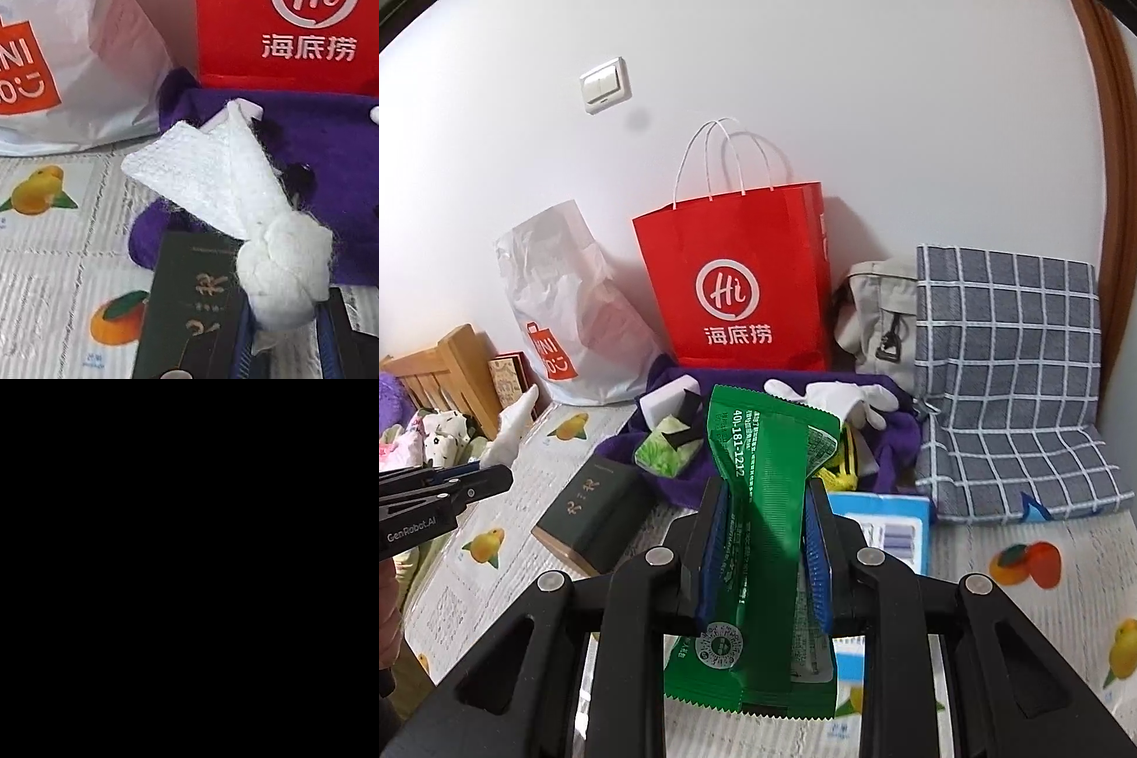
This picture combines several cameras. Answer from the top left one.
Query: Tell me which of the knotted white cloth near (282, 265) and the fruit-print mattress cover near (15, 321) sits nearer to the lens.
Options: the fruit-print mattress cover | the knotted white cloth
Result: the knotted white cloth
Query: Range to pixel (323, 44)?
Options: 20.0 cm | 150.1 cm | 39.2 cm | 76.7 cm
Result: 39.2 cm
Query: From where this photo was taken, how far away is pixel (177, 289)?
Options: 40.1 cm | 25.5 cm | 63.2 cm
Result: 25.5 cm
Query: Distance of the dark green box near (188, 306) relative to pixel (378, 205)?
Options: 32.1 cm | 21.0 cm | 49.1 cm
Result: 21.0 cm
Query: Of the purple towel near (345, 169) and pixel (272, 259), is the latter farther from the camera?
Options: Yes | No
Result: No
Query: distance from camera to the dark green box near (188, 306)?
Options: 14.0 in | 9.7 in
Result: 9.7 in
